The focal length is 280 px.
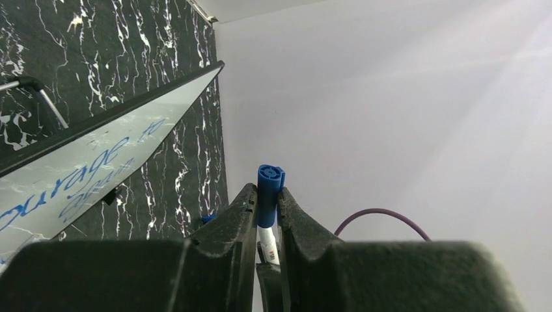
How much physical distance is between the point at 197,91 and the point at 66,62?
0.18m

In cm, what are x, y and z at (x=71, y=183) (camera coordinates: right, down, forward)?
(-13.7, 1.7, 19.1)

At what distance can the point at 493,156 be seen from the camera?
66.6 cm

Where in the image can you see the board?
(130,130)

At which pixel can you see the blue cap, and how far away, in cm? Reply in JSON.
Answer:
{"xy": [270, 185], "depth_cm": 13.4}

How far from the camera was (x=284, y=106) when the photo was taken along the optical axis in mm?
795

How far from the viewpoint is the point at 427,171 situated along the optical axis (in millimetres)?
702

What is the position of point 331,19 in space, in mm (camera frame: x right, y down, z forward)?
(167, -387, 779)

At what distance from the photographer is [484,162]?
2.199ft

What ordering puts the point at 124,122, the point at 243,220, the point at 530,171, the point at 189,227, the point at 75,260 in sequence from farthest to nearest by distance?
the point at 530,171, the point at 189,227, the point at 124,122, the point at 243,220, the point at 75,260

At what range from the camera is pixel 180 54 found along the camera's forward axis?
2.028 ft

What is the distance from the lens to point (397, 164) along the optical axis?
720mm

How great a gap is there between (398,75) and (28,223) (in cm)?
78.2

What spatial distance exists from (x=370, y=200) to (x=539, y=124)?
42.1 cm

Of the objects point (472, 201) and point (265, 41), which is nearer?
point (472, 201)

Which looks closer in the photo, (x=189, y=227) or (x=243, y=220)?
(x=243, y=220)

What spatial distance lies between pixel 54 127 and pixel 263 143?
0.53 meters

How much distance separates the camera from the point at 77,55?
363mm

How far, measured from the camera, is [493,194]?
663 mm
